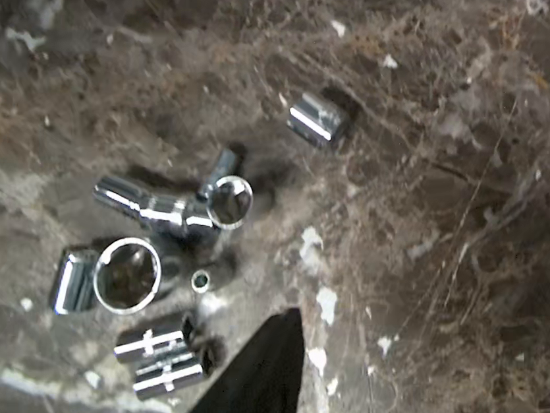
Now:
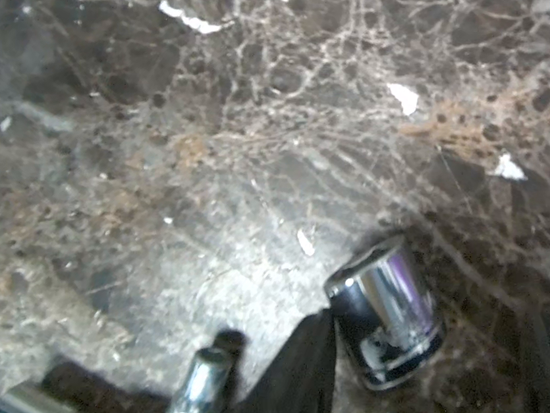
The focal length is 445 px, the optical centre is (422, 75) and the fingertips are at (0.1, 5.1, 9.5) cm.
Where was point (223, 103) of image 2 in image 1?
[241, 29]
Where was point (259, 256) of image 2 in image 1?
[256, 107]
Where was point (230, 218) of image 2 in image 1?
[242, 87]
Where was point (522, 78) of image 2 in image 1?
[397, 19]
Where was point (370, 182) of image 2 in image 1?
[319, 68]
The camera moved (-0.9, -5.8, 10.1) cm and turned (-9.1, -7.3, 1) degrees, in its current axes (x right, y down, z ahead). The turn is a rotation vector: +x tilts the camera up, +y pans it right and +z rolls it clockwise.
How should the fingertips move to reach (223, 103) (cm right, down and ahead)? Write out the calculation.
Same point in image 1: (241, 29)
Lens distortion: small
With the camera's turn undone = (241, 29) rotated by (9.1, 7.3, -1) degrees = (299, -38)
Shift in y = -38 − 103 = -141 px
Pixels from centre = -38 − 75 = -113 px
Depth = (focal length × move down − pixels from centre × move ahead) / shift = (445 × (-5.8) − (-113) × 10.1) / (-141) = (-2581 − (-1141.3)) / (-141) = -1439.7 / (-141) = 10.2 cm
Right of the camera = (x − centre x) × depth / focal length = (223 − 422) × 10.2 / 445 = -4.6 cm
Down from the camera = (y − centre y) × depth / focal length = (103 − 75) × 10.2 / 445 = 0.6 cm
From the fingertips = (right, down, depth) − fingertips = (-4.6, 0.6, 10.2) − (0.1, 5.1, 9.5) = (-4.7, -4.5, 0.7) cm
Between the fingers? no
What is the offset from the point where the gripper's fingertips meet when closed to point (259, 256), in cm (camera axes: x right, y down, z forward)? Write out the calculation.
Same point in image 1: (256, 107)
Lens distortion: small
With the camera's turn undone = (256, 107) rotated by (9.1, 7.3, -1) degrees = (318, 39)
Shift in y = 39 − 256 = -217 px
Pixels from centre = 39 − 75 = -36 px
Depth = (focal length × move down − pixels from centre × move ahead) / shift = (445 × (-5.8) − (-36) × 10.1) / (-217) = (-2581 − (-363.6)) / (-217) = -2217.4 / (-217) = 10.2 cm
Right of the camera ≈ -3.7 cm
Down from the camera ≈ 3.9 cm
From the fingertips = (right, down, depth) − fingertips = (-3.7, 3.9, 10.2) − (0.1, 5.1, 9.5) = (-3.8, -1.2, 0.7) cm
Between the fingers? maybe
